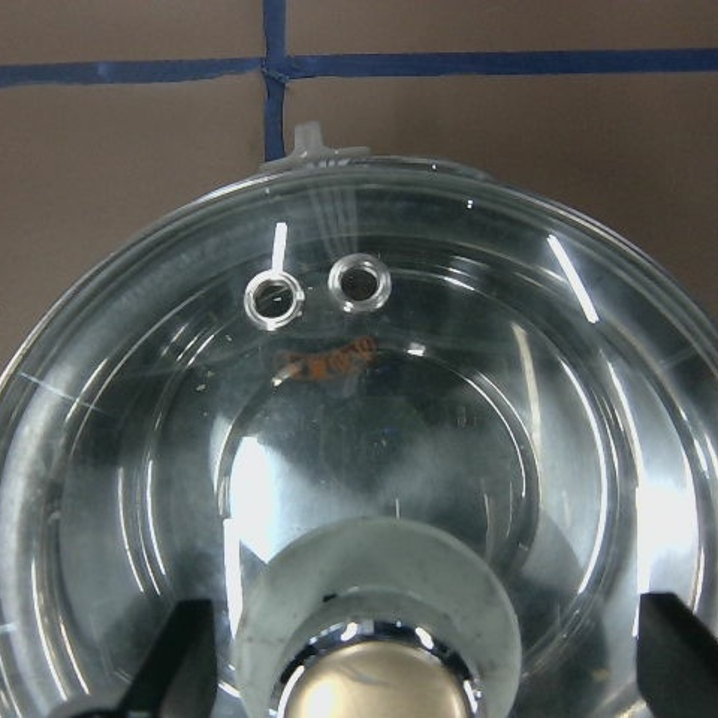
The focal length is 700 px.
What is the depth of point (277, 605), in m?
0.165
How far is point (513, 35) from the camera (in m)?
0.312
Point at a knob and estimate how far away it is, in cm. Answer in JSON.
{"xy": [374, 690], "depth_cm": 13.8}
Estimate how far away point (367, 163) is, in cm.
18.9
